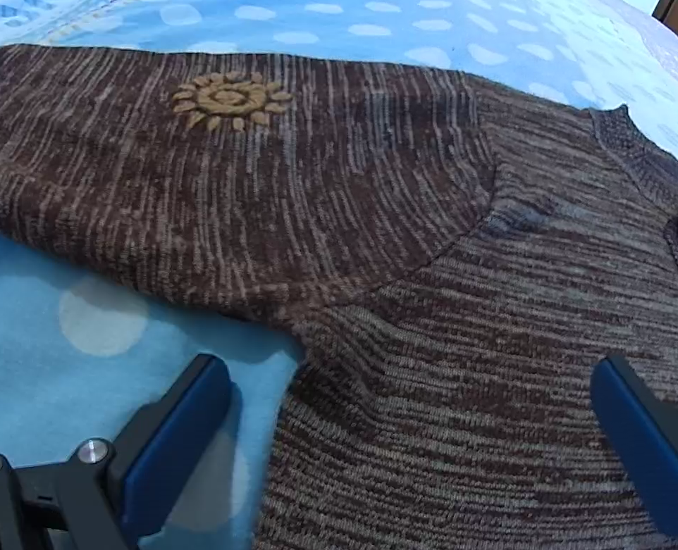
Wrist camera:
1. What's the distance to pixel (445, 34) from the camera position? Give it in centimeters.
about 28.3 centimeters
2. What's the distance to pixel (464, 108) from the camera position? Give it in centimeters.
about 19.6 centimeters
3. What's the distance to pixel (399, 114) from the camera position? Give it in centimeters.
about 19.0 centimeters
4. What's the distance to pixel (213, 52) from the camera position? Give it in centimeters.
about 22.1 centimeters
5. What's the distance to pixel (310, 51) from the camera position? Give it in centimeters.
about 23.8 centimeters
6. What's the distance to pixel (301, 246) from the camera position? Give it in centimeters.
about 14.0 centimeters
